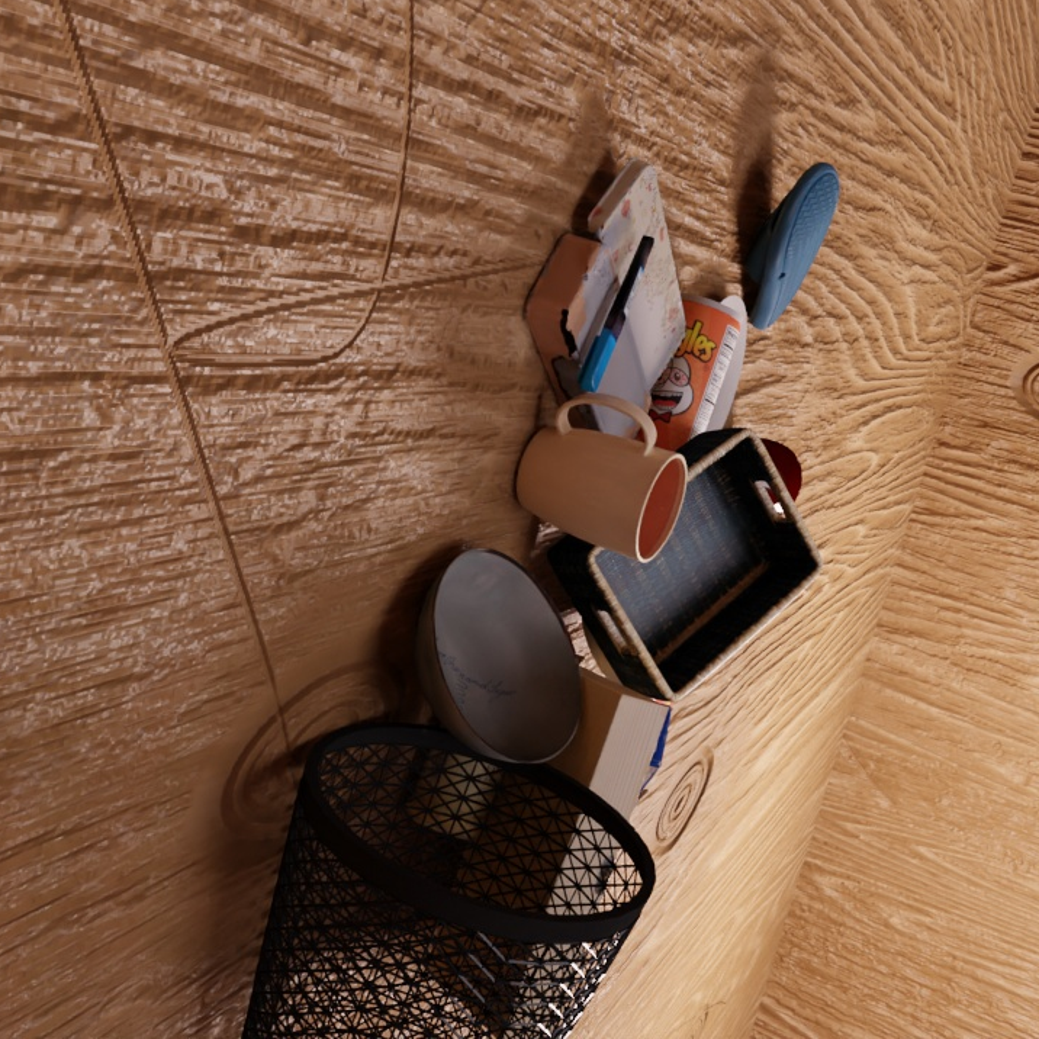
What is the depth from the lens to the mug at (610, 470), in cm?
94.8
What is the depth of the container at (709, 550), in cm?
106.1
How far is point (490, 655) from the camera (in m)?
0.856
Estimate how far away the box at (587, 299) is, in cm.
98.3
